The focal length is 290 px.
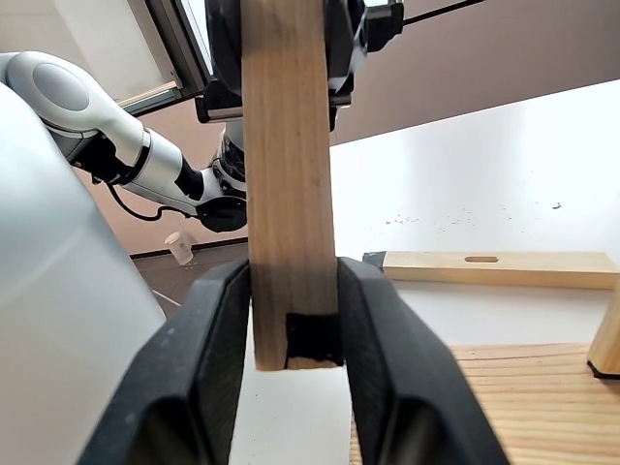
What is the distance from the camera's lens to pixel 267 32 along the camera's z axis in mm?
104

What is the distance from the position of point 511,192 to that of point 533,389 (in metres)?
0.324

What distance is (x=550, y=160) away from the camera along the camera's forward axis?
46.8 centimetres

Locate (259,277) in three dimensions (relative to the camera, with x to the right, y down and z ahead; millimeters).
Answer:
(-15, 10, 99)

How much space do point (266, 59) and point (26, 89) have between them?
27.6 centimetres

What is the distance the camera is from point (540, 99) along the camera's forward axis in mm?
680

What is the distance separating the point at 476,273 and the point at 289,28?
301 millimetres

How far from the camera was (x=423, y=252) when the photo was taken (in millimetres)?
369

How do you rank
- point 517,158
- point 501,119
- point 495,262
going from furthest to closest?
1. point 501,119
2. point 517,158
3. point 495,262

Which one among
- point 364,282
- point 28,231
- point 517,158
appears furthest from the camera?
point 517,158

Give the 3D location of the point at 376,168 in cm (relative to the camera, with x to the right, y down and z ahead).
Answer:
(16.1, -17.7, 64.1)

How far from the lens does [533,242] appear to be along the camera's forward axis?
0.341 meters

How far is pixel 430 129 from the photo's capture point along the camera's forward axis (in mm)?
736

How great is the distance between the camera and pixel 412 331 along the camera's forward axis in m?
0.064

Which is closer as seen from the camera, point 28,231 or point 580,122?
point 28,231

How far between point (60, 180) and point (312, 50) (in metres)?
0.252

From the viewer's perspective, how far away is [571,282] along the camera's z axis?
0.280 metres

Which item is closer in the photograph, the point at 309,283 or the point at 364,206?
the point at 309,283

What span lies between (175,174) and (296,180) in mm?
318

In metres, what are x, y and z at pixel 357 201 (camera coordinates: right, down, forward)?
(0.103, -0.087, 0.544)

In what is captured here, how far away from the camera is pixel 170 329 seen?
6.5cm

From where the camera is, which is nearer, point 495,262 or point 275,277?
point 275,277

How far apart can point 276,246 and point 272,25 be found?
3.10 inches
